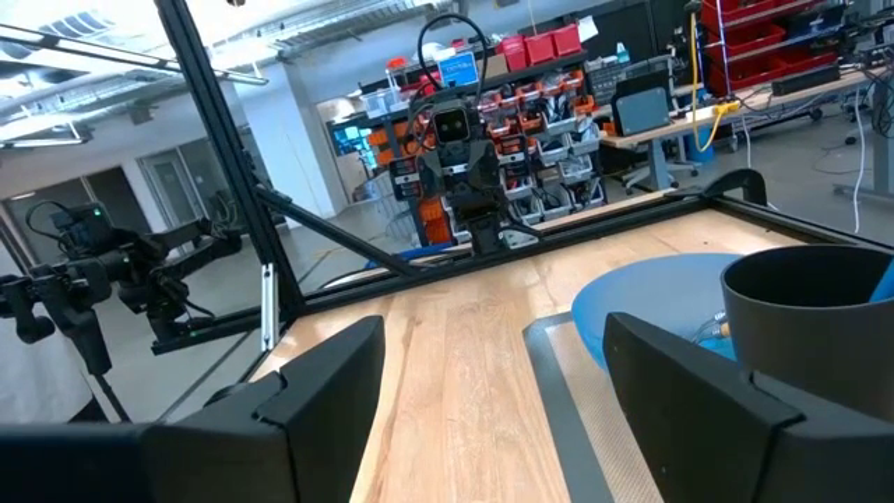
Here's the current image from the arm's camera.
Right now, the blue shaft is 0.197 metres from the gripper tips.
